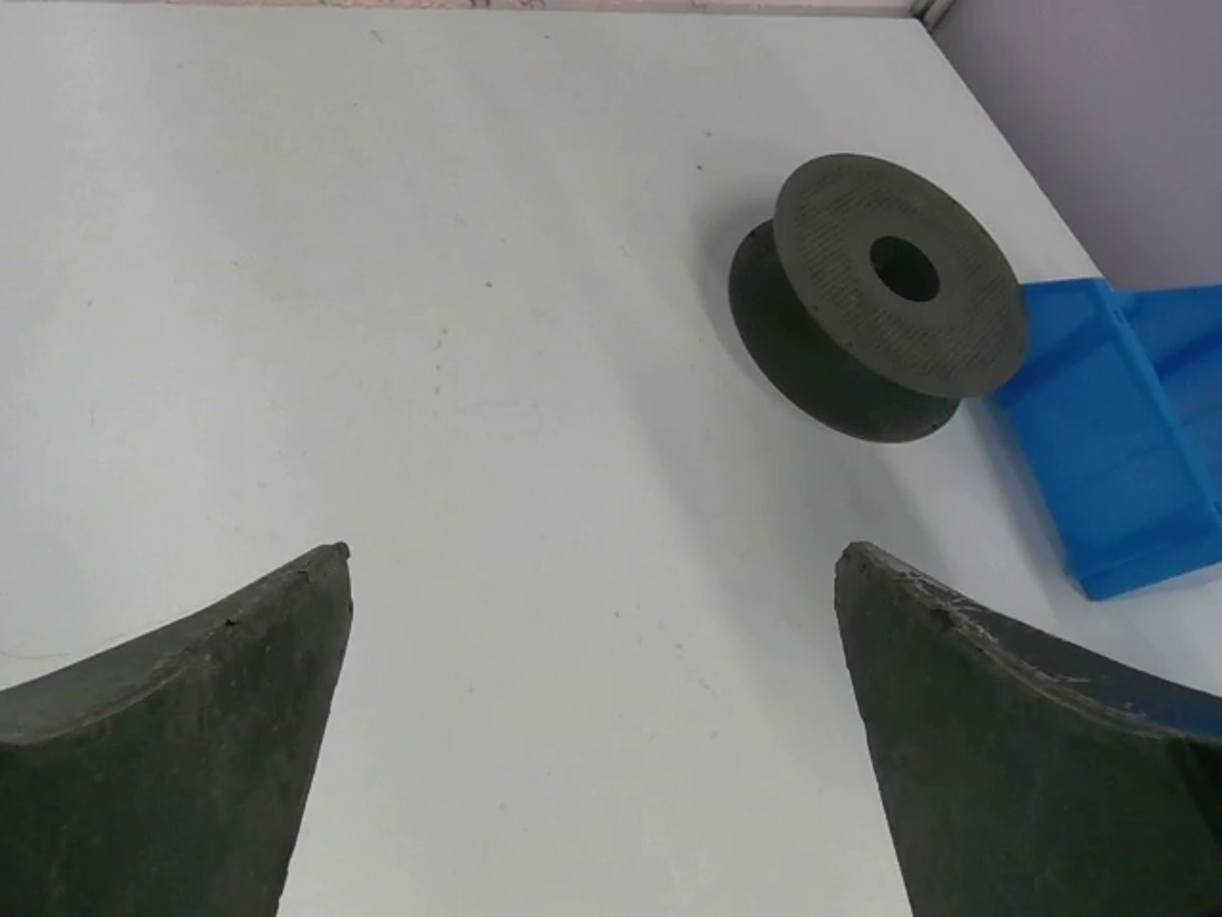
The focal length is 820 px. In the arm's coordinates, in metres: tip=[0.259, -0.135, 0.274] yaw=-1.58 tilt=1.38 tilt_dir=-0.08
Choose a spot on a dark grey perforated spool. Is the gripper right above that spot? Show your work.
Dark grey perforated spool: pixel (873, 281)
Going straight down, the gripper lands at: (414, 769)
Offset right in the image ≈ 0.253 m
Offset up in the image ≈ 0.298 m
Image right, in the arm's axes = (cos(yaw), sin(yaw)) = (cos(-1.58), sin(-1.58)) = (-0.009, -1.000)
Image up, in the arm's axes = (-sin(yaw), cos(yaw)) = (1.000, -0.009)
Move = offset right × image right + offset up × image up = 0.253 × (-0.009, -1.000) + 0.298 × (1.000, -0.009) = (0.296, -0.256) m
Goal = tip + move = (0.259, -0.135) + (0.296, -0.256) = (0.555, -0.391) m
Length of the move = √(0.296² + (-0.256)²) = 0.391 m
Lined up (within 0.02 m)? 0.391 ≥ 0.02, so no
